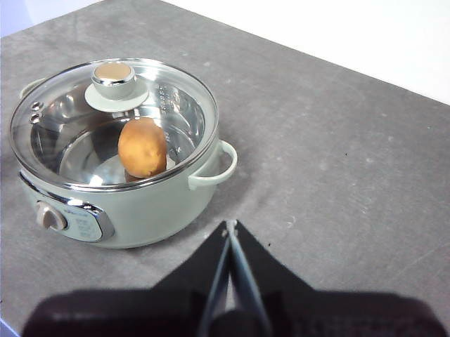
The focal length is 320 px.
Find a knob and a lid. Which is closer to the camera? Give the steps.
Knob: at (49, 217), depth ≈ 34.2 cm
Lid: at (69, 121), depth ≈ 44.1 cm
Depths: 34.2 < 44.1
Closer to the camera: knob
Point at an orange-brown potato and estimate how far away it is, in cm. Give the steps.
Position in the image: (143, 147)
Edges: (118, 147), (166, 147)
Size in the image = 166 - 118 = 48 px
Physical size ≈ 5.9 cm
Distance from the camera = focal length × physical size / size in the image = 320 × 5.9 / 48 = 39.3 cm
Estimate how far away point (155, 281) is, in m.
0.390
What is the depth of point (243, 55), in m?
0.768
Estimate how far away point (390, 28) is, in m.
0.664
